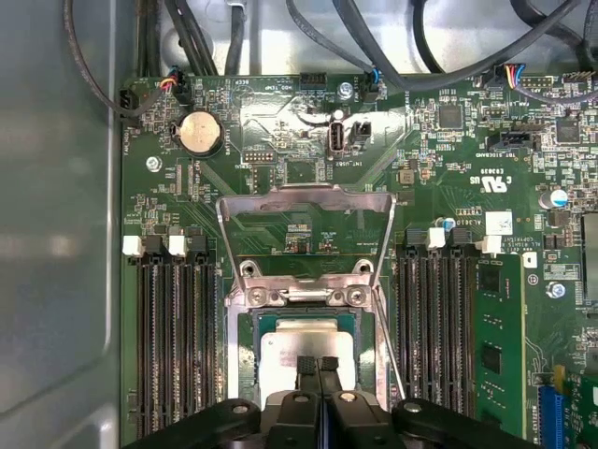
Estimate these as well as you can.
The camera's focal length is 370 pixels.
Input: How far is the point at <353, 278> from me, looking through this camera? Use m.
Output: approx. 0.176 m
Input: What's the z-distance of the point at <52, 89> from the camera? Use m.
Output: approx. 0.134 m
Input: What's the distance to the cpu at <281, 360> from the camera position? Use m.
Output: approx. 0.168 m
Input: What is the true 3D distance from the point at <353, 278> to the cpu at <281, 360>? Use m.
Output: approx. 0.050 m
